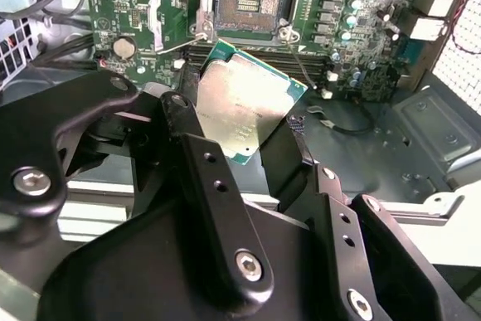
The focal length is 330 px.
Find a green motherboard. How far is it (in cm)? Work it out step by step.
Location: (351, 1)
Edges: (91, 14), (449, 14)
Size in the image = 449 - 91 = 358 px
Real size ≈ 30.6 cm
Depth = focal length × real size / size in the image = 330 × 30.6 / 358 = 28.2 cm
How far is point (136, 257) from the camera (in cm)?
6.2
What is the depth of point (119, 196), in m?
0.22
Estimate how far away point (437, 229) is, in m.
0.23
